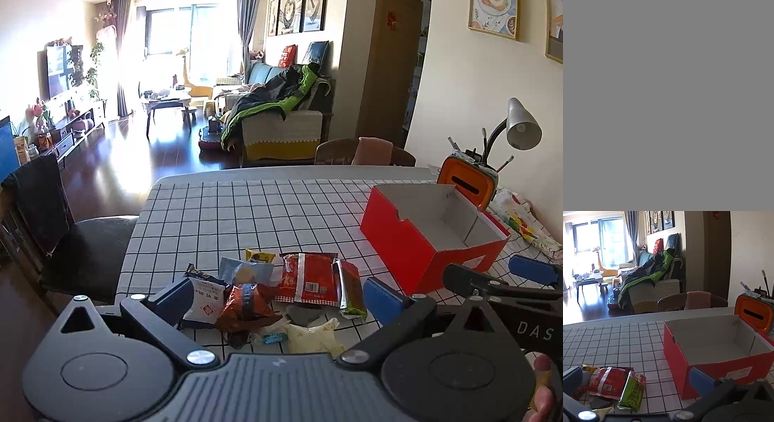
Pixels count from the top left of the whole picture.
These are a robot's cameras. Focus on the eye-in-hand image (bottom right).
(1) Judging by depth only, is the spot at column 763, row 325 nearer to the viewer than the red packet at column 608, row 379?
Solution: No
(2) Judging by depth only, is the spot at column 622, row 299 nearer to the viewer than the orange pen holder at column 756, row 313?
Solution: No
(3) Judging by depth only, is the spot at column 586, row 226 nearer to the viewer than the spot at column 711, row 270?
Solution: No
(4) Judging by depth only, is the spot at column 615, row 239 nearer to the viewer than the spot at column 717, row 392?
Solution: No
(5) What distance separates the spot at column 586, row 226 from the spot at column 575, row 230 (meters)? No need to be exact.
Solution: 0.4
